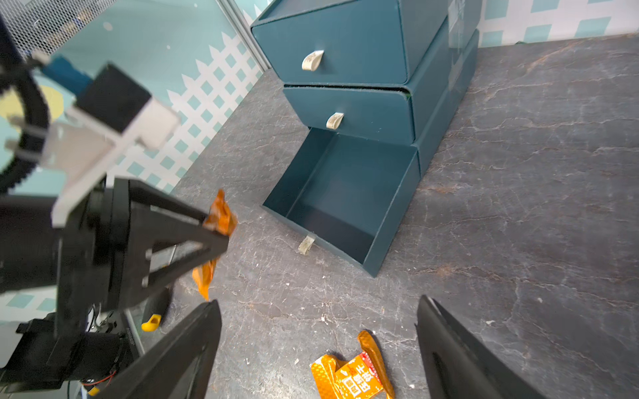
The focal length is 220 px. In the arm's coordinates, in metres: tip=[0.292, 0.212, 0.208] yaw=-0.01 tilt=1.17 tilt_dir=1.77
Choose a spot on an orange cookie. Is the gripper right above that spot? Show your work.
Orange cookie: at (220, 215)
Going straight down, the gripper lands at: (396, 357)
Offset right in the picture ≈ -0.112 m
Offset up in the picture ≈ 0.094 m
Picture right, in the arm's axes = (cos(yaw), sin(yaw)) = (cos(-0.01), sin(-0.01)) = (1.000, -0.010)
Picture up, in the arm's axes = (-sin(yaw), cos(yaw)) = (0.010, 1.000)
Move = offset right × picture right + offset up × picture up = -0.112 × (1.000, -0.010) + 0.094 × (0.010, 1.000) = (-0.111, 0.095) m
New position = tip + move = (0.292, 0.212) + (-0.111, 0.095) = (0.181, 0.307) m
Length of the move = √((-0.111)² + 0.095²) = 0.146 m
Lined up (within 0.02 m)? 0.146 ≥ 0.02, so no
